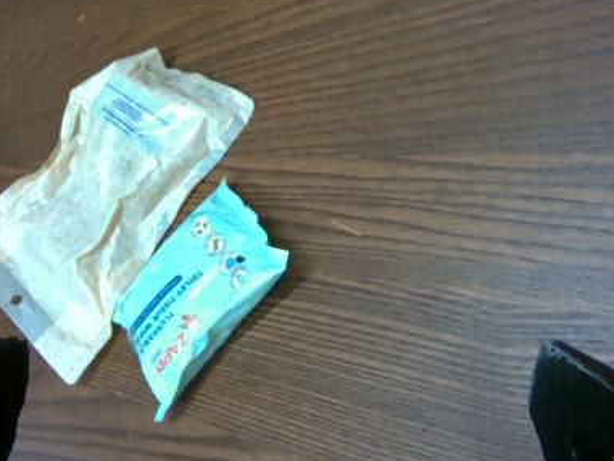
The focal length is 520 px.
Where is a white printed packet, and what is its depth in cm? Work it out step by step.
Location: (52, 245)
Endpoints: (8, 313), (199, 74)
Size in pixels = √((199 - 8)² + (313 - 74)²) = 306 px
Physical size ≈ 23.3 cm
Depth = focal length × physical size / size in pixels = 520 × 23.3 / 306 = 39.6 cm
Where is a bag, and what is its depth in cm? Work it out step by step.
Location: (213, 268)
Endpoints: (139, 360), (257, 217)
Size in pixels = √((257 - 139)² + (360 - 217)²) = 185 px
Physical size ≈ 10.7 cm
Depth = focal length × physical size / size in pixels = 520 × 10.7 / 185 = 30.1 cm
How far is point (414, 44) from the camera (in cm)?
30.8
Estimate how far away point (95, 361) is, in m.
0.36
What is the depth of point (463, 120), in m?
0.28
